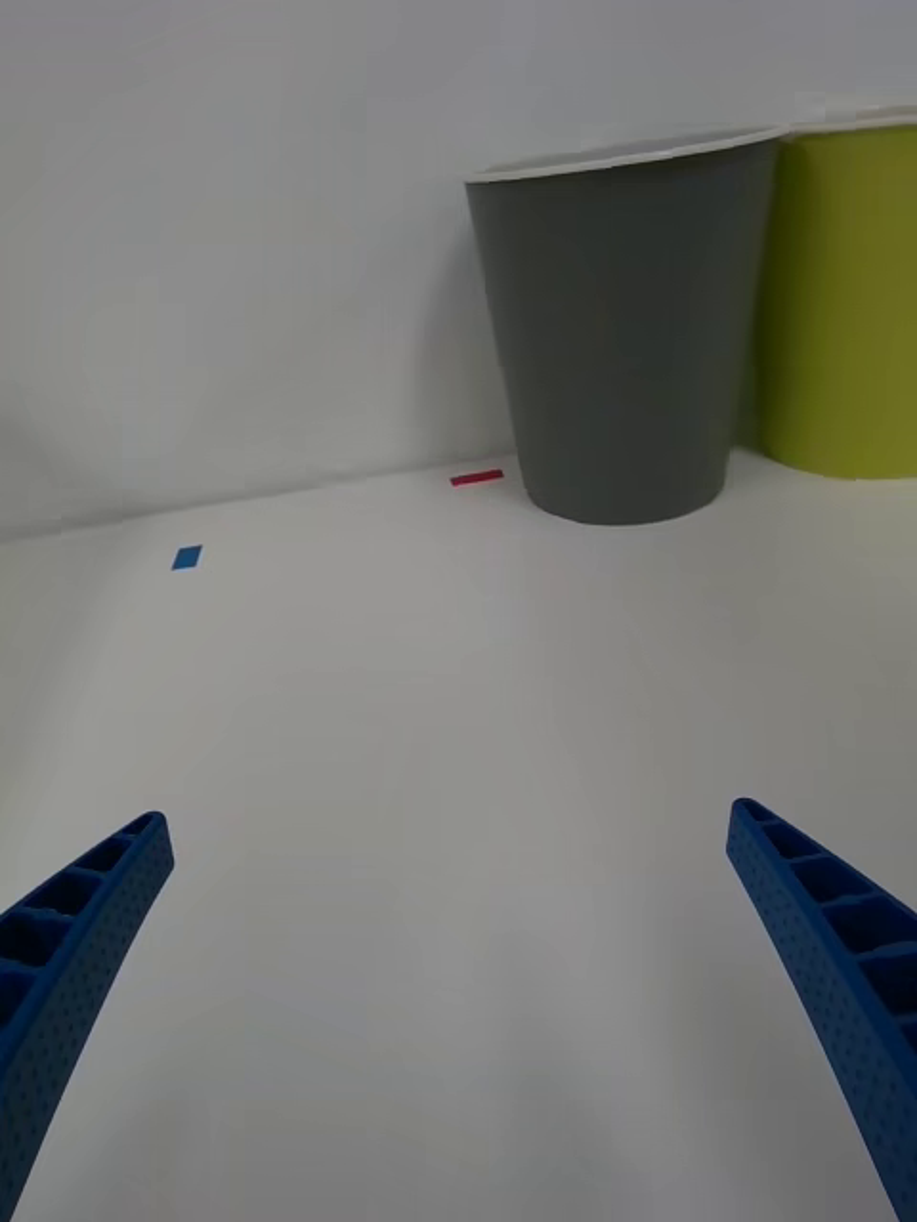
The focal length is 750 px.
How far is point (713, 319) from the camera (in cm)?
46.3
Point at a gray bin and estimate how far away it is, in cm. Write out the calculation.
Position in the image: (621, 319)
Edge pixels: (500, 356), (751, 314)
Apparent span = √((751 − 500)² + (356 − 314)²) = 254 px
True span ≈ 16.6 cm
Depth = focal length × true span ÷ apparent span = 750 × 16.6 ÷ 254 = 49.0 cm
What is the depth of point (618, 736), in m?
0.356
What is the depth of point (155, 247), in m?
0.559
